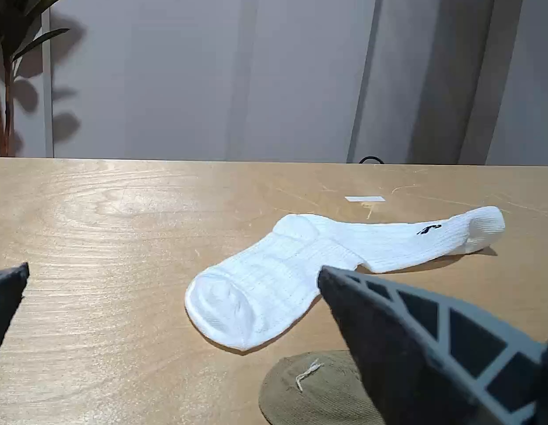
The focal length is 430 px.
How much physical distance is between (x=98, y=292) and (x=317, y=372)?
5.80 inches

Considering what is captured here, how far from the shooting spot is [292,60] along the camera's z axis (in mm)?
1722

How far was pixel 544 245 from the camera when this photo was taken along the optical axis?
44.8 cm

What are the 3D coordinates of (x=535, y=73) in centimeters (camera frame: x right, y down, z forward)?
(133.5, -66.6, 215.5)

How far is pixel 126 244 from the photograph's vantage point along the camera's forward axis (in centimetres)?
33.6

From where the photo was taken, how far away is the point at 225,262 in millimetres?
331

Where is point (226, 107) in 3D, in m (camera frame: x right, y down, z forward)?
(-0.194, -0.464, 1.901)

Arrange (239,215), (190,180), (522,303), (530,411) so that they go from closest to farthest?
(530,411) → (522,303) → (239,215) → (190,180)

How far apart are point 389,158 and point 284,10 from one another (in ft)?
3.400

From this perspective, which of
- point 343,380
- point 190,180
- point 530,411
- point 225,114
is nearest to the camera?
point 530,411

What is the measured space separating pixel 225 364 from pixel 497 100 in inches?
92.07

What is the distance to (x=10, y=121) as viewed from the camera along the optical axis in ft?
4.511

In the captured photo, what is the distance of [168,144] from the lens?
1.899m

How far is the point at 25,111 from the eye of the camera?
1.443m

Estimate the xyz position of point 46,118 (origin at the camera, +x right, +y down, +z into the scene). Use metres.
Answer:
(-0.871, -0.355, 1.517)

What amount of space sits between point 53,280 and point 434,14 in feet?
7.324

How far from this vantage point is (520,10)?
6.490 feet

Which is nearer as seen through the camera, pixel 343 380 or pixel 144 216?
pixel 343 380

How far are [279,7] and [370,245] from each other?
4.788 ft

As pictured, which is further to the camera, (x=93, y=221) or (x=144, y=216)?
(x=144, y=216)

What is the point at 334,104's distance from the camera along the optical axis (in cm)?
187.8

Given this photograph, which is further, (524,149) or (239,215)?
(524,149)

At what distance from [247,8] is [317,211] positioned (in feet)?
4.894
